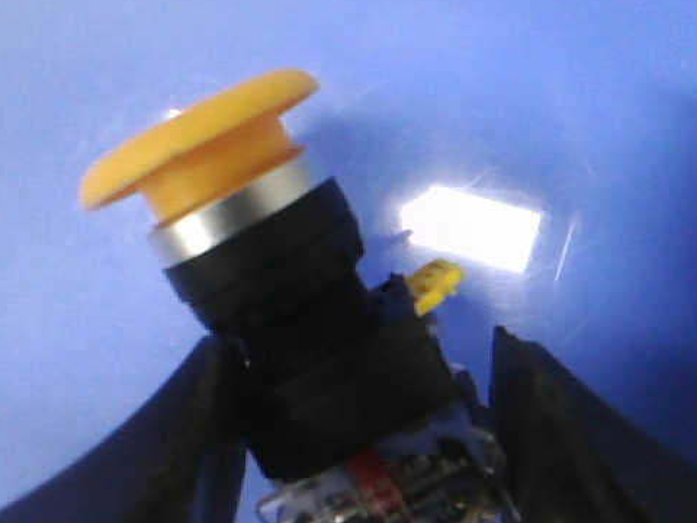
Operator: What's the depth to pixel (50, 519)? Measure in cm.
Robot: 7.4
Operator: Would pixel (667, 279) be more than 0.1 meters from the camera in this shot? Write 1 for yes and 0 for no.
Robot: 1
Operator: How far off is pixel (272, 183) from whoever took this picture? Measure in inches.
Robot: 4.0
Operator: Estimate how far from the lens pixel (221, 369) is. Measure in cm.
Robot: 11.3
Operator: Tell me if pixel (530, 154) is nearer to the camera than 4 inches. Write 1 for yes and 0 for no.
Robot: 0
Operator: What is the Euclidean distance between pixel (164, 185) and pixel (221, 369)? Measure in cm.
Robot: 3.0
